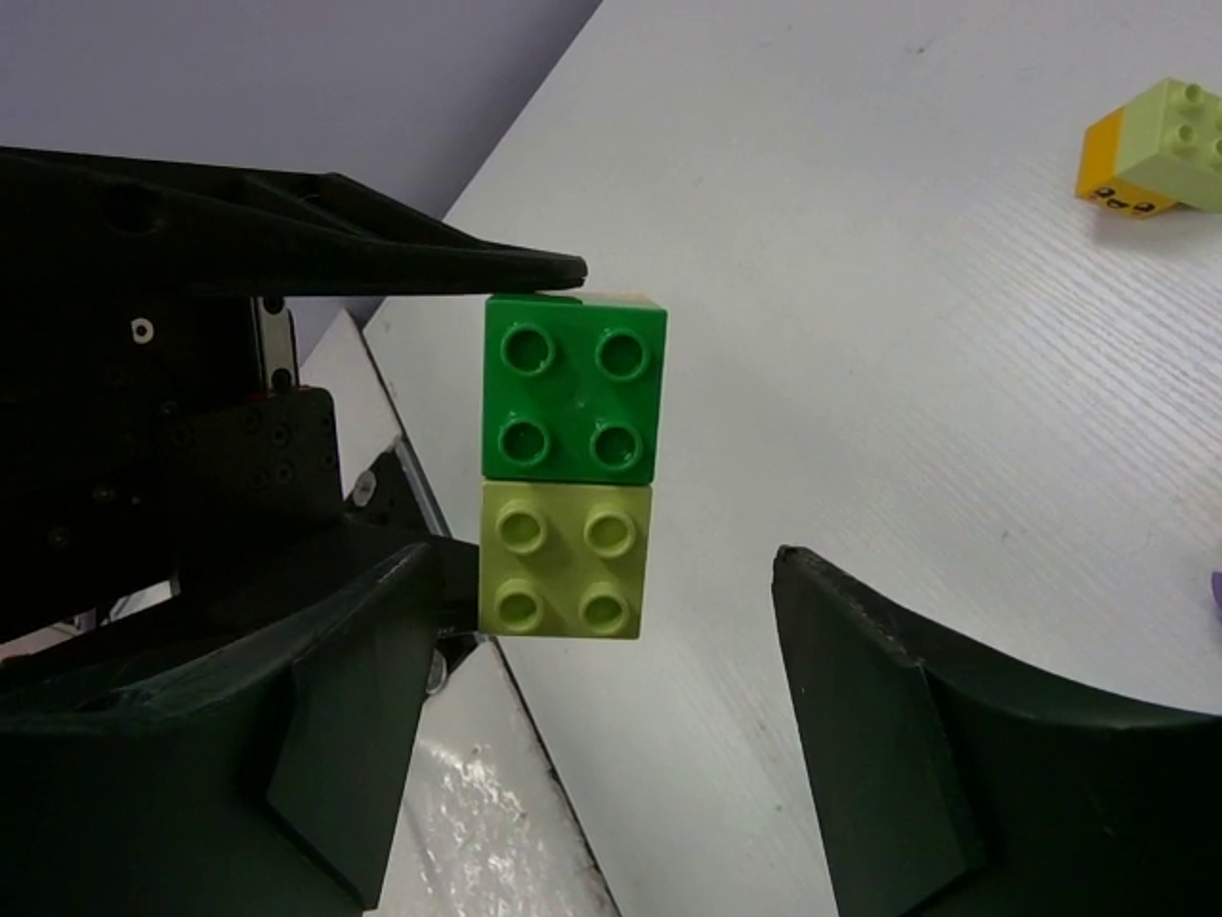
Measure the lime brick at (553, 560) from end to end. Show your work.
Physical size ≈ 3.0 cm
Edge pixels: (482, 557), (644, 564)
Size in the image = √((644 − 482)² + (564 − 557)²) = 162 px
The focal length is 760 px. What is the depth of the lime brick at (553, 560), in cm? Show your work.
Depth = focal length × physical size ÷ size in the image = 760 × 3.0 ÷ 162 = 14.1 cm
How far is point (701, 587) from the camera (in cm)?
39.7
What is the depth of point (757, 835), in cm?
34.4
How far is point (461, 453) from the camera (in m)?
0.56
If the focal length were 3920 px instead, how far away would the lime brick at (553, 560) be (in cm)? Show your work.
Depth = focal length × physical size ÷ size in the image = 3920 × 3.0 ÷ 162 = 72.6 cm
